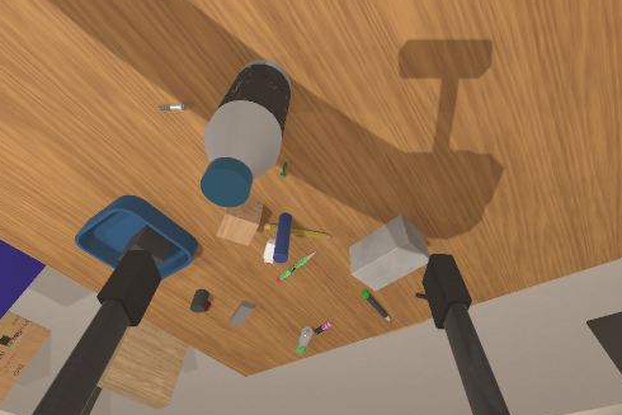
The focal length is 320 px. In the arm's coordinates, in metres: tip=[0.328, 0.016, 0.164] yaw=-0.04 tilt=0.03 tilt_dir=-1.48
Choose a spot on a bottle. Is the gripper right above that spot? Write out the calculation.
Bottle: at (245, 132)
Where the gripper would land: (310, 68)
Gap right in the image ≈ -0.040 m
Gap up in the image ≈ -0.001 m
Image right, in the arm's axes = (cos(yaw), sin(yaw)) = (cos(-0.04), sin(-0.04)) = (0.999, -0.040)
Image up, in the arm's axes = (-sin(yaw), cos(yaw)) = (0.040, 0.999)
Move = gap right × image right + gap up × image up = -0.040 × (0.999, -0.040) + (-0.001) × (0.040, 0.999) = (-0.040, 0.001) m
New position = tip + move = (0.328, 0.016) + (-0.040, 0.001) = (0.288, 0.017) m
Length of the move = √((-0.040)² + 0.001²) = 0.040 m
Lined up (within 0.02 m)? 0.040 ≥ 0.02, so no
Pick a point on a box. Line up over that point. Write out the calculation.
Box: at (389, 254)
Where the gripper would land: (310, 68)
Gap right in the image ≈ 0.103 m
Gap up in the image ≈ -0.219 m
Image right, in the arm's axes = (cos(yaw), sin(yaw)) = (cos(-0.04), sin(-0.04)) = (0.999, -0.040)
Image up, in the arm's axes = (-sin(yaw), cos(yaw)) = (0.040, 0.999)
Move = gap right × image right + gap up × image up = 0.103 × (0.999, -0.040) + (-0.219) × (0.040, 0.999) = (0.094, -0.223) m
New position = tip + move = (0.328, 0.016) + (0.094, -0.223) = (0.422, -0.207) m
Length of the move = √(0.094² + (-0.223)²) = 0.242 m
Already lined up (within 0.02 m)? 0.242 ≥ 0.02, so no
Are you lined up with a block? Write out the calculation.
Block: at (241, 221)
Where the gripper would land: (310, 68)
Gap right in the image ≈ -0.084 m
Gap up in the image ≈ -0.173 m
Image right, in the arm's axes = (cos(yaw), sin(yaw)) = (cos(-0.04), sin(-0.04)) = (0.999, -0.040)
Image up, in the arm's axes = (-sin(yaw), cos(yaw)) = (0.040, 0.999)
Move = gap right × image right + gap up × image up = -0.084 × (0.999, -0.040) + (-0.173) × (0.040, 0.999) = (-0.091, -0.169) m
New position = tip + move = (0.328, 0.016) + (-0.091, -0.169) = (0.237, -0.153) m
Length of the move = √((-0.091)² + (-0.169)²) = 0.192 m
Lined up (within 0.02 m)? 0.192 ≥ 0.02, so no
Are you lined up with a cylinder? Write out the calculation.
Cylinder: at (282, 239)
Where the gripper would land: (310, 68)
Gap right in the image ≈ -0.034 m
Gap up in the image ≈ -0.194 m
Image right, in the arm's axes = (cos(yaw), sin(yaw)) = (cos(-0.04), sin(-0.04)) = (0.999, -0.040)
Image up, in the arm's axes = (-sin(yaw), cos(yaw)) = (0.040, 0.999)
Move = gap right × image right + gap up × image up = -0.034 × (0.999, -0.040) + (-0.194) × (0.040, 0.999) = (-0.042, -0.192) m
New position = tip + move = (0.328, 0.016) + (-0.042, -0.192) = (0.286, -0.176) m
Length of the move = √((-0.042)² + (-0.192)²) = 0.197 m
Lined up (within 0.02 m)? 0.197 ≥ 0.02, so no
